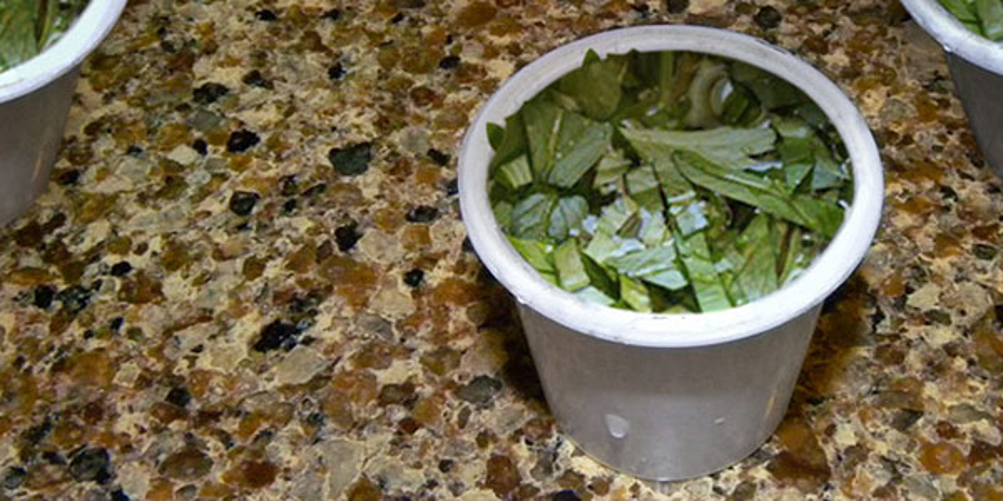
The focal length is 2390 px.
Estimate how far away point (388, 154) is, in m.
0.343
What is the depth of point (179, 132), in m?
0.349
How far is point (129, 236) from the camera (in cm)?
33.5
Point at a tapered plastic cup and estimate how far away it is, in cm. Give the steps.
Pixel: (671, 354)
Edge pixels: (661, 478), (684, 27)
Apparent size = √((684 − 661)² + (478 − 27)²) = 452 px
Physical size ≈ 5.5 cm
Depth = focal length × physical size ÷ apparent size = 2390 × 5.5 ÷ 452 = 29.1 cm
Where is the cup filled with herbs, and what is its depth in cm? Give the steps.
Pixel: (671, 234)
Edge pixels: (667, 478), (671, 27)
Apparent size = √((671 − 667)² + (478 − 27)²) = 451 px
Physical size ≈ 5.5 cm
Depth = focal length × physical size ÷ apparent size = 2390 × 5.5 ÷ 451 = 29.1 cm
